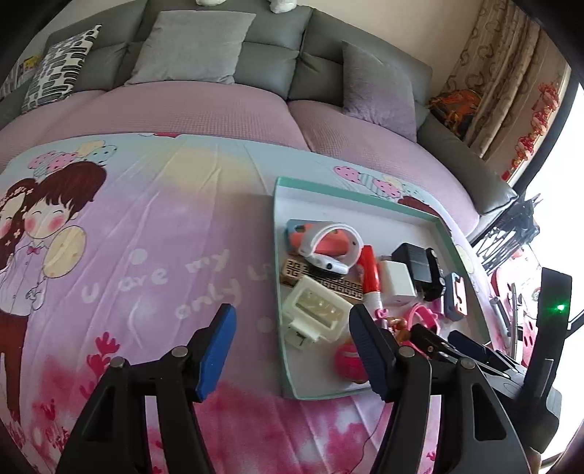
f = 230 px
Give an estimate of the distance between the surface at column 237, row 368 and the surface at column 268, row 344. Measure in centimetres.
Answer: 3.3 cm
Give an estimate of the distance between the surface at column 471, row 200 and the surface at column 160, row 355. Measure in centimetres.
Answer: 107.5 cm
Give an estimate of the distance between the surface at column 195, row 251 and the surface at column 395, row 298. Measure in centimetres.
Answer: 20.3 cm
